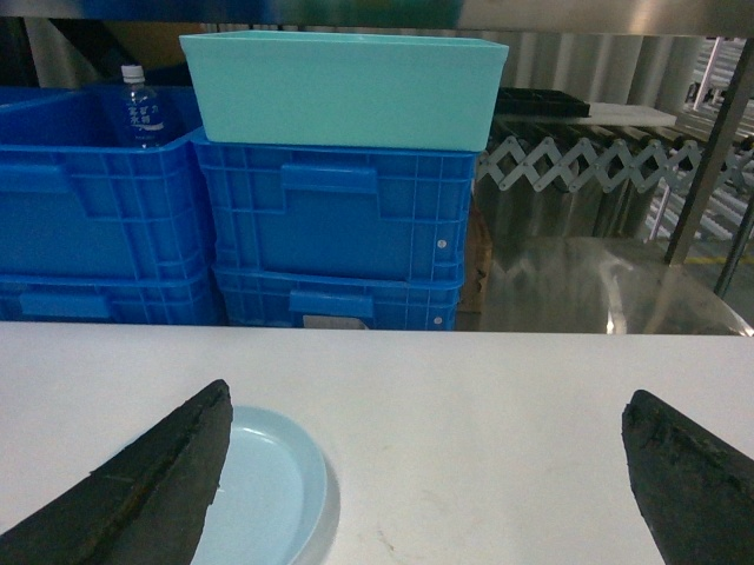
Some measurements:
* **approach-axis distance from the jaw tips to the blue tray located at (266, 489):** 17 cm
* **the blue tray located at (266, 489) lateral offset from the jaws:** left: 10 cm
